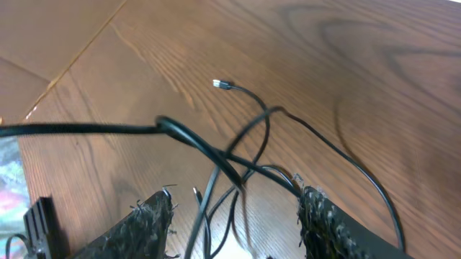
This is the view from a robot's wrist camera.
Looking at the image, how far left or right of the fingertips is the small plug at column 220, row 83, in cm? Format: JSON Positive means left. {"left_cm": 1.8}
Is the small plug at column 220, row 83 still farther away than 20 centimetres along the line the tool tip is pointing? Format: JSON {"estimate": true}
